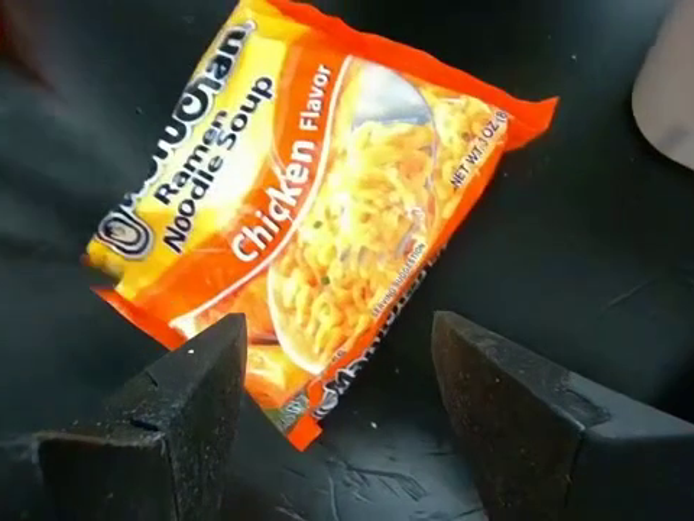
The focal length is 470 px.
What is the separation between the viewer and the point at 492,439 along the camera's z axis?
0.273 feet

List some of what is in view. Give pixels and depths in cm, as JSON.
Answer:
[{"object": "orange packet", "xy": [324, 217], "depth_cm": 14.2}]

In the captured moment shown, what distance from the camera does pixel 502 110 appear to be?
0.472 feet

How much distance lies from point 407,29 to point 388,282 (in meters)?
0.105

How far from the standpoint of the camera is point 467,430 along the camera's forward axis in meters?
0.092

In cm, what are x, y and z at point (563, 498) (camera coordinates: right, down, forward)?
(2.9, 3.2, 6.6)

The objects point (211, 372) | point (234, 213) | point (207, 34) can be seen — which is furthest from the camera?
point (207, 34)

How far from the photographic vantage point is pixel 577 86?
164mm

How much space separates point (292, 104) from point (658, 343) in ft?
0.430

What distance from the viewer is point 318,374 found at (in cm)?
13.8

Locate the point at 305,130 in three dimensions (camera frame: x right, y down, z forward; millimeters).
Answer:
(-13, -40, 145)

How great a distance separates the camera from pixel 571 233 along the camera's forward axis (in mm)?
156

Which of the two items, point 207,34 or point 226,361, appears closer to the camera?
point 226,361

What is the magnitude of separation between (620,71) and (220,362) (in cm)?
16.0

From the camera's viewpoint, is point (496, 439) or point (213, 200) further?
point (213, 200)

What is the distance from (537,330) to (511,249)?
1.06 inches

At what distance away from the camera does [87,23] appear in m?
0.222

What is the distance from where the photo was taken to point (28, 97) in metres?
0.222
